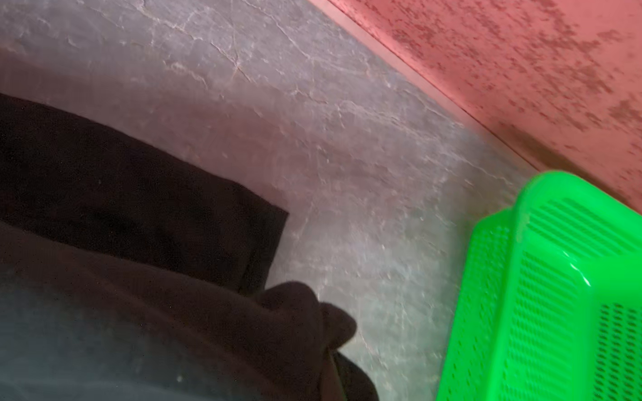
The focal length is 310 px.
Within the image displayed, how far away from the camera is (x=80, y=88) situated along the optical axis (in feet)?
0.881

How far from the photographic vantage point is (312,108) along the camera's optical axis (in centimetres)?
34.9

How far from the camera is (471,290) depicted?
1.130 feet

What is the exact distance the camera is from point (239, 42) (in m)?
0.330

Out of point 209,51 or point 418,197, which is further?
point 418,197

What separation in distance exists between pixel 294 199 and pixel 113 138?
176 millimetres

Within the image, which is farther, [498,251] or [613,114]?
[613,114]

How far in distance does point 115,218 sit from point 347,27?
32.9 cm

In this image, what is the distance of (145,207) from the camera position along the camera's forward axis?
0.257 meters

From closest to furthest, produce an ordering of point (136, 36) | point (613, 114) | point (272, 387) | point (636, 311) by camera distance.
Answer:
point (272, 387) < point (136, 36) < point (613, 114) < point (636, 311)

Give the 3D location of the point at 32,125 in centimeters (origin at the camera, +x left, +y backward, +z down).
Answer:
(23.9, -23.4, -5.8)

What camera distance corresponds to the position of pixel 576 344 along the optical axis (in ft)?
1.359

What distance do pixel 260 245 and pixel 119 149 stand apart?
0.490ft

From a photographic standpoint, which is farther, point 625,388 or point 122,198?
point 625,388

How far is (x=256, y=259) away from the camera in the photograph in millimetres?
284

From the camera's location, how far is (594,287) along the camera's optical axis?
1.418ft

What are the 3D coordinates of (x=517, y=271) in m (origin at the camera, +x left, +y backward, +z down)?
(-0.169, -0.281, 0.057)

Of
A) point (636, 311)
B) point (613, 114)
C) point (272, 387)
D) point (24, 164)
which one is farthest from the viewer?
point (636, 311)

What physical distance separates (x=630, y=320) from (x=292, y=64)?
1.624 ft

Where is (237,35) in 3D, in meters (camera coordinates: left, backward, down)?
(0.094, -0.331, -0.172)

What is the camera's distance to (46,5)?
269mm

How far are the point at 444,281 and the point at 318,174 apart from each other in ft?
0.626

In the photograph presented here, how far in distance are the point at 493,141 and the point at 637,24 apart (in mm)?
171
